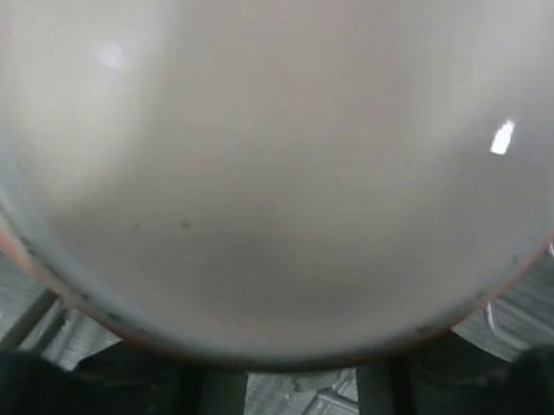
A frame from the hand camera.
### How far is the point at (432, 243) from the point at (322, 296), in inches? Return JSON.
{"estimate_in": 0.6}

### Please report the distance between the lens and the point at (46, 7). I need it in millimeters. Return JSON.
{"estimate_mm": 48}

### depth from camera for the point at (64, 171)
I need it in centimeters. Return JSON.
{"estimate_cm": 5.4}

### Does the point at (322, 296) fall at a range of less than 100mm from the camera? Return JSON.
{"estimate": true}

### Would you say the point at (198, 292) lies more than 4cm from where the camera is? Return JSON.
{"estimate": true}

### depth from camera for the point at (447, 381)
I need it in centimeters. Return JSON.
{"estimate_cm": 6.4}

